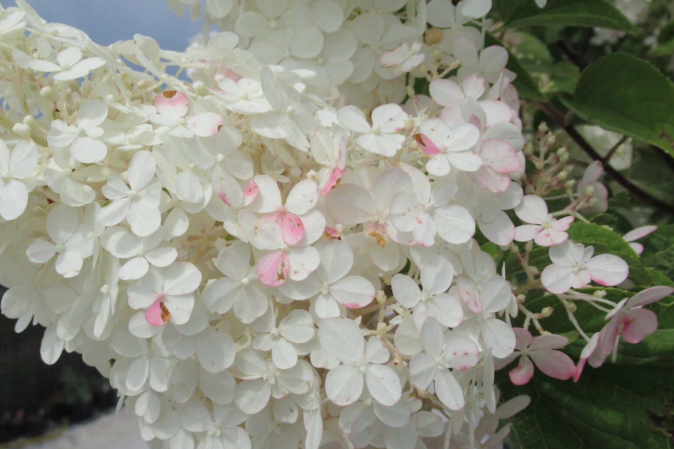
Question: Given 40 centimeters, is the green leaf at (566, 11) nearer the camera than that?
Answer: No

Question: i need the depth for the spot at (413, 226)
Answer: 44.1 centimeters

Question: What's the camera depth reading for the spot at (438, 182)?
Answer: 44.6 centimeters

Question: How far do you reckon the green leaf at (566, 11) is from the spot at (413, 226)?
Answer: 18.3 centimeters

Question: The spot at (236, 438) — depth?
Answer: 45.2 centimeters

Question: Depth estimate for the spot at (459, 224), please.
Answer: 44.1 centimeters

